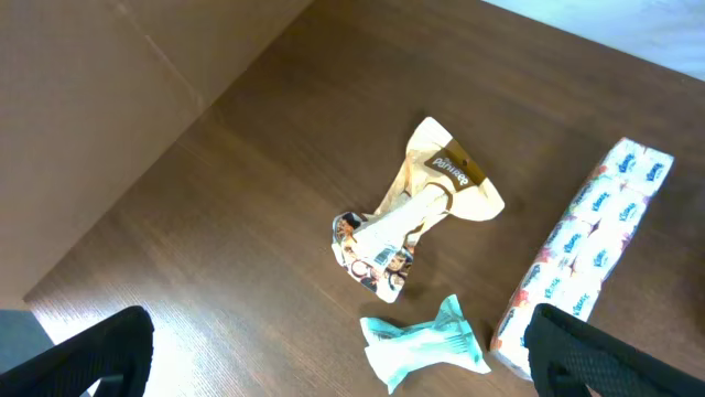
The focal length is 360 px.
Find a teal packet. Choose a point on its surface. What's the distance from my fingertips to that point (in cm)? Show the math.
Where the fingertips would meet: at (349, 326), depth ≈ 9.5 cm
Teal packet: at (422, 345), depth ≈ 36.6 cm
Ahead = object depth - fingertip depth = 36.6 - 9.5 = 27.1 cm
Right of the fingertips ≈ 7.2 cm
Down from the fingertips ≈ 11.6 cm
Total distance = sqrt(ahead^2 + right^2 + down^2) = sqrt(27.1^2 + 7.2^2 + 11.6^2) = 30.3 cm
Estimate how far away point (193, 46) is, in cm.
51.7
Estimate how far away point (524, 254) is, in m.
0.426
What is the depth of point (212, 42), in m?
0.538
